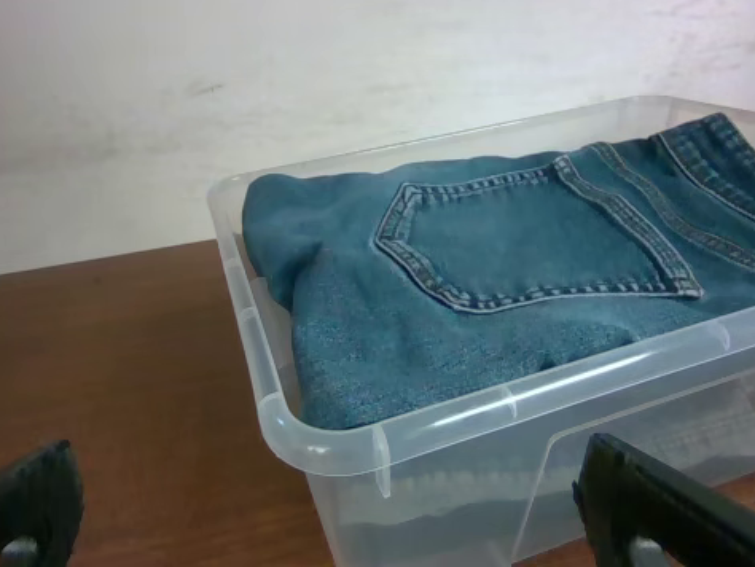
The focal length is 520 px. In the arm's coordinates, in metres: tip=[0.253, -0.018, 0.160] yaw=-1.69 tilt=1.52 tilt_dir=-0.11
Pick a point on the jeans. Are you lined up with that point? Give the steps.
Jeans: pixel (508, 266)
Spot straight below the gripper: below the picture
Offset right in the picture ≈ 0.090 m
Offset up in the picture ≈ 0.185 m
Picture right, in the arm's axes = (cos(yaw), sin(yaw)) = (cos(-1.69), sin(-1.69)) = (-0.119, -0.993)
Picture up, in the arm's axes = (-sin(yaw), cos(yaw)) = (0.993, -0.119)
Move = offset right × picture right + offset up × picture up = 0.090 × (-0.119, -0.993) + 0.185 × (0.993, -0.119) = (0.173, -0.111) m
New position = tip + move = (0.253, -0.018) + (0.173, -0.111) = (0.426, -0.129) m
Distance to move = √(0.173² + (-0.111)²) = 0.206 m
Lined up (within 0.02 m)? 0.206 ≥ 0.02, so no
